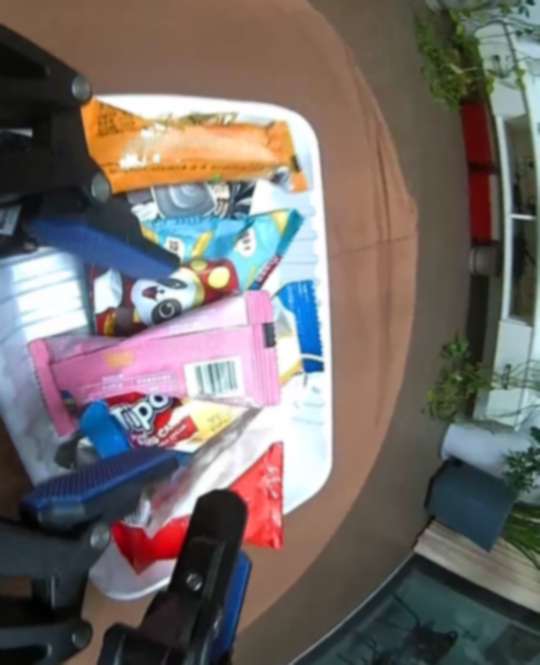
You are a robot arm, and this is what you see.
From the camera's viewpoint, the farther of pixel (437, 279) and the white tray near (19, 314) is pixel (437, 279).
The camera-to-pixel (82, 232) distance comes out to 75 mm.
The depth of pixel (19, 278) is 135 mm.
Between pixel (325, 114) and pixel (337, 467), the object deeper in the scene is pixel (337, 467).
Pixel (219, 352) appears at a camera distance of 144 mm.
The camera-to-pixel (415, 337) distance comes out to 1605 mm.
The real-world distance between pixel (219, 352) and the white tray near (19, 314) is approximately 96 mm.
